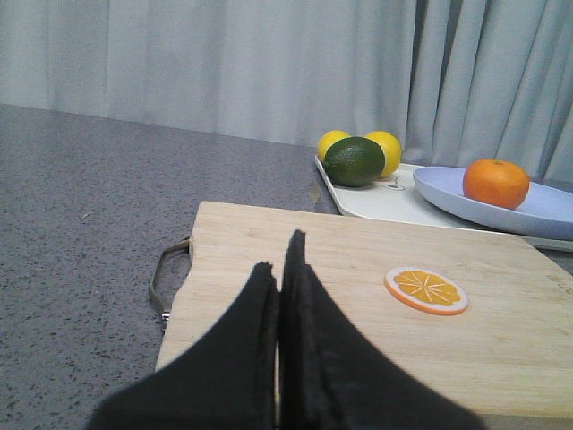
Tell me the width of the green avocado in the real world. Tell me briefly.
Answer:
Best guess: 3.0 inches.
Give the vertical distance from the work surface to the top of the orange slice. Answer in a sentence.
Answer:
It reaches 0.7 inches.
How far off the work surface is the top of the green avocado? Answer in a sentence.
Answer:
It reaches 2.4 inches.
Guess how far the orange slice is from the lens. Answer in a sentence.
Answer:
It's 12.2 inches away.
